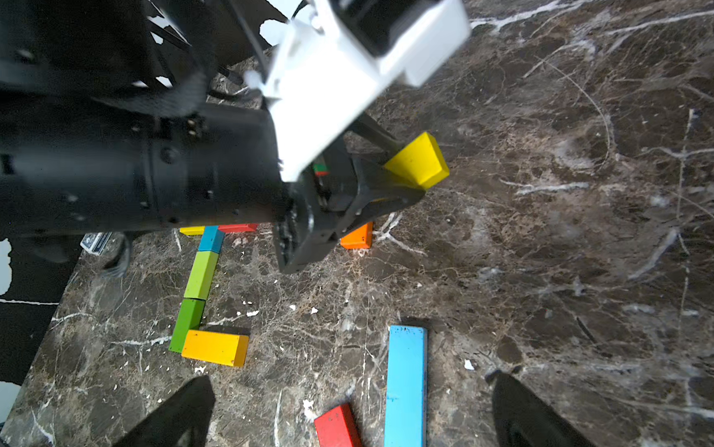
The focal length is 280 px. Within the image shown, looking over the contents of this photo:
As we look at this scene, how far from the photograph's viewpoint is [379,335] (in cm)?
24.6

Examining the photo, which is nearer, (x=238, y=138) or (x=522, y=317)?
(x=238, y=138)

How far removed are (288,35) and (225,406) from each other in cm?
33.0

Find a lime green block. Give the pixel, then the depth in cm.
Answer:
(202, 273), 35.9 cm

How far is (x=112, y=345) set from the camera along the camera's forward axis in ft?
1.352

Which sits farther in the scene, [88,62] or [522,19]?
[522,19]

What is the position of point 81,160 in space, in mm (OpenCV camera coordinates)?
(-101, -22, 98)

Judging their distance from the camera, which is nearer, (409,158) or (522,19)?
(409,158)

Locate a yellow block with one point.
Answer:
(216, 347)

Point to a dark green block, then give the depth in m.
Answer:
(186, 325), 0.337 m

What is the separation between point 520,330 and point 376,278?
12.1 cm

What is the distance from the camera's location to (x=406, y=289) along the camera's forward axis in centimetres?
25.2

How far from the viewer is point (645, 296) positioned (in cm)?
18.5

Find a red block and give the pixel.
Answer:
[237, 227]

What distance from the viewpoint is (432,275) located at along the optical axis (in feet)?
0.809

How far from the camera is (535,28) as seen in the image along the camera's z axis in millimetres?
295

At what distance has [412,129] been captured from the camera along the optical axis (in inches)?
12.38

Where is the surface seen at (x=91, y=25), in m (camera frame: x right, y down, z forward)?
(-0.079, -0.054, 0.080)

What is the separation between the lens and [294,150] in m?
0.120

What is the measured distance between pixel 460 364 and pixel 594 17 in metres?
0.318
